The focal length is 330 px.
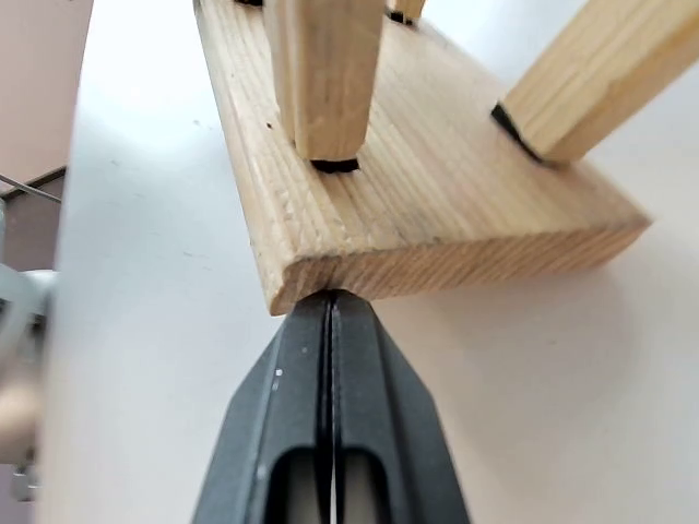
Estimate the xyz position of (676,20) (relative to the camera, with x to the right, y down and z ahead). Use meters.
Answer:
(0.090, -0.070, 0.085)

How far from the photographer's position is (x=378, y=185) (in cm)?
10.1

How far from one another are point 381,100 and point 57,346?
205 millimetres

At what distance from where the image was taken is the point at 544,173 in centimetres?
12.4

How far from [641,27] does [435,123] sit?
0.207ft

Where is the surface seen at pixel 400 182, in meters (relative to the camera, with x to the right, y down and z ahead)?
(0.018, -0.030, 0.103)

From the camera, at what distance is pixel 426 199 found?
0.101m

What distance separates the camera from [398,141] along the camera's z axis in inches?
4.58

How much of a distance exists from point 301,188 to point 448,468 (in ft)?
0.248

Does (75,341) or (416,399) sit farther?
(75,341)

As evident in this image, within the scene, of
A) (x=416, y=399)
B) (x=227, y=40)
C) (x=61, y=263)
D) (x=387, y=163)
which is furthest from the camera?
(x=61, y=263)

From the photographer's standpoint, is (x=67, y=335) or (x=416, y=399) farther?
(x=67, y=335)

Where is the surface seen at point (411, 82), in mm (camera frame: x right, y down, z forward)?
(32, -90, 150)

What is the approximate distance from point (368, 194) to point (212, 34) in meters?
0.121

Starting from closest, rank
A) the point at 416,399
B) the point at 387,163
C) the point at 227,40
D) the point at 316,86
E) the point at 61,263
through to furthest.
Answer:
the point at 416,399, the point at 316,86, the point at 387,163, the point at 227,40, the point at 61,263

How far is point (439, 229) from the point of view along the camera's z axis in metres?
0.094

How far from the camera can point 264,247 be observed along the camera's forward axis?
91mm

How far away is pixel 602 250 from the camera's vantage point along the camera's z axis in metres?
0.124

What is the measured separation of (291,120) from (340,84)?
0.021 m

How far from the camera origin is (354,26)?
0.081 meters

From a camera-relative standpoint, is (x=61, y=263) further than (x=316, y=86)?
Yes

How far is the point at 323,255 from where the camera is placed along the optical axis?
0.083 meters
